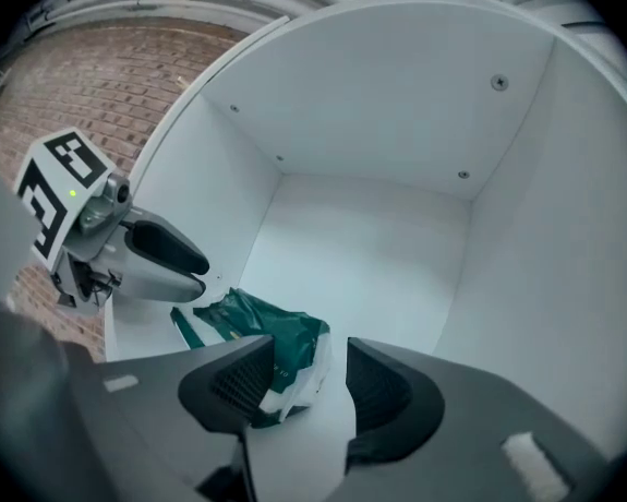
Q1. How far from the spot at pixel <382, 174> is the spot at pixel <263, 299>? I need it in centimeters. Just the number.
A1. 31.1

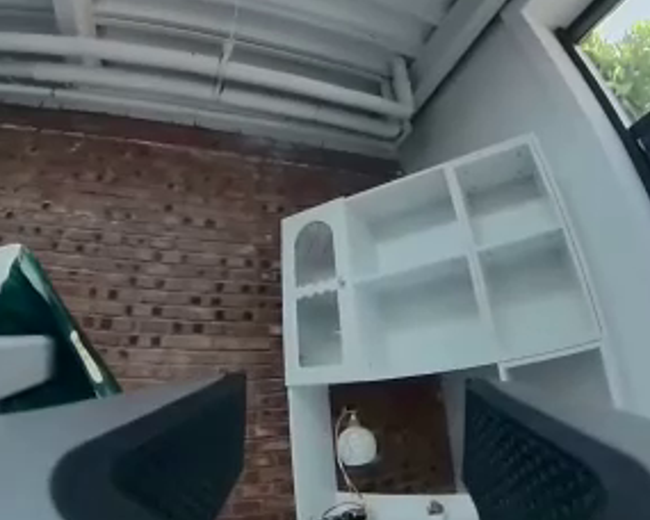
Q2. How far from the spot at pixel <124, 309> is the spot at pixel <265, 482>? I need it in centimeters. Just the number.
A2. 86.8

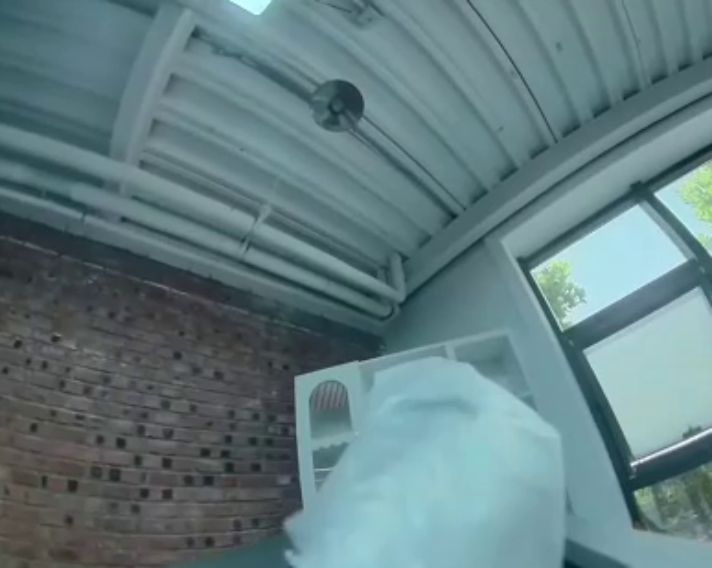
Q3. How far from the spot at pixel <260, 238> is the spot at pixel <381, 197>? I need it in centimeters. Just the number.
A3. 72.9

